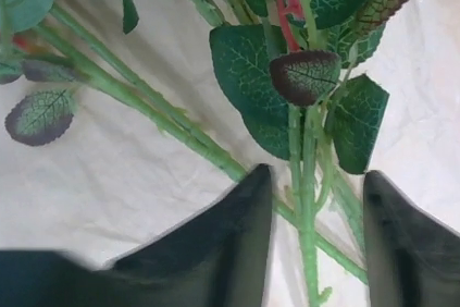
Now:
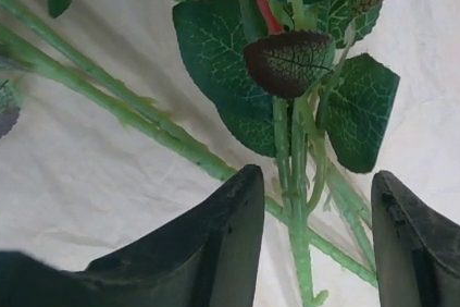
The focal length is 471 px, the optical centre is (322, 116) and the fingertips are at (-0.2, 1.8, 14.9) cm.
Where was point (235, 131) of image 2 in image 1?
[256, 135]
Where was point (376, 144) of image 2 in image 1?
[368, 149]
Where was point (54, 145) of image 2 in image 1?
[97, 149]
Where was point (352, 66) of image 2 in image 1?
[354, 85]
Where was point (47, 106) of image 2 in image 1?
[94, 115]
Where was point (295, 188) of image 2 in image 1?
[304, 188]
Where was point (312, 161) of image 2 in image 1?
[320, 168]
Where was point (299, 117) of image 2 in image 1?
[310, 123]
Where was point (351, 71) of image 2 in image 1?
[353, 88]
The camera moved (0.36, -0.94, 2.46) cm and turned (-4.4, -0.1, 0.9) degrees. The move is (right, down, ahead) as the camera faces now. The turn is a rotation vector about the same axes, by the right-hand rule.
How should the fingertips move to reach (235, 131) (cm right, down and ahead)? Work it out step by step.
In image 1: (256, 135)
Lens distortion: small
Without the rotation = (256, 135) rotated by (4.4, 0.1, -0.9) degrees = (257, 100)
Disparity in y = 100 - 131 = -31 px
Pixels from centre = 100 - 116 = -16 px
Depth = (focal length * move down - pixels from centre * move ahead) / disparity = (471 * (-0.94) - (-16) * 2.46) / (-31) = (-442.74 - (-39.36)) / (-31) = -403.38 / (-31) = 13.0 cm
Right of the camera = (x - centre x) * depth / focal length = (235 - 322) * 13.0 / 471 = -2.4 cm
Down from the camera = (y - centre y) * depth / focal length = (131 - 116) * 13.0 / 471 = 0.4 cm
Offset = (right, down, depth) - fingertips = (-2.4, 0.4, 13.0) - (-0.2, 1.8, 14.9) = (-2.2, -1.4, -1.9) cm
Between the fingers? no
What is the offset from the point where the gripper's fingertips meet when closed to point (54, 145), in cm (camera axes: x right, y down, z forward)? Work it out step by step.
In image 1: (97, 149)
Lens distortion: small
Without the rotation = (97, 149) rotated by (4.4, 0.1, -0.9) degrees = (99, 116)
Disparity in x = 99 - 54 = 45 px
Pixels from centre = 99 - 322 = -223 px
Depth = (focal length * move right - pixels from centre * move ahead) / disparity = (471 * 0.36 - (-223) * 2.46) / 45 = (169.56 - (-548.58)) / 45 = 718.14 / 45 = 16.0 cm
Right of the camera = (x - centre x) * depth / focal length = (54 - 322) * 16.0 / 471 = -9.1 cm
Down from the camera = (y - centre y) * depth / focal length = (145 - 116) * 16.0 / 471 = 1.0 cm
Offset = (right, down, depth) - fingertips = (-9.1, 1.0, 16.0) - (-0.2, 1.8, 14.9) = (-8.9, -0.8, 1.1) cm
Between the fingers? no
